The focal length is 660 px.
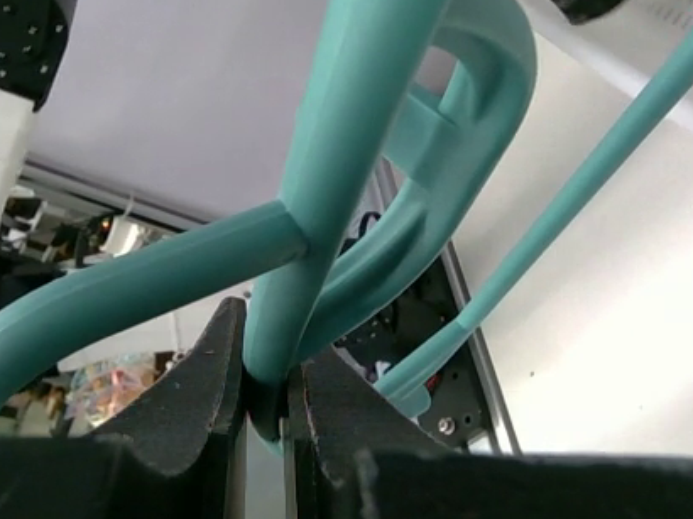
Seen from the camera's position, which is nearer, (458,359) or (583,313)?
(583,313)

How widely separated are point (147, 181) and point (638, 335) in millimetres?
602

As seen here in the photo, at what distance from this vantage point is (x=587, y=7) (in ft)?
1.388

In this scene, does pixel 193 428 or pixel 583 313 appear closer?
pixel 193 428

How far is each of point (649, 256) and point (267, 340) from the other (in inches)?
16.67

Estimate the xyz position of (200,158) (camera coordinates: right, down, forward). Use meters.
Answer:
(-0.183, -0.127, 0.812)

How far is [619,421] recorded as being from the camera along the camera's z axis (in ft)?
1.477

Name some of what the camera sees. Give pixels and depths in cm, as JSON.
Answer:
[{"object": "teal bar", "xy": [328, 234], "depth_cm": 8.7}]

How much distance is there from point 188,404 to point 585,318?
1.476ft

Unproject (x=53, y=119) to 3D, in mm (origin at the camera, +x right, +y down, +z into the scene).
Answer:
(-342, -163, 735)

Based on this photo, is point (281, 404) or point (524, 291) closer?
point (281, 404)

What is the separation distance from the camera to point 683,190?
45.7 cm

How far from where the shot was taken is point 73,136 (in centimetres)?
75.7

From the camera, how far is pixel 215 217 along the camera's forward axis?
0.898 meters

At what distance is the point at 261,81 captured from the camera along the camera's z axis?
2.420ft

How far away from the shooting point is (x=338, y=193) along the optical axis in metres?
0.081

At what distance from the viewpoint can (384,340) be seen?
0.554 m

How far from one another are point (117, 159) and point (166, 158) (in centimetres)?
6.0
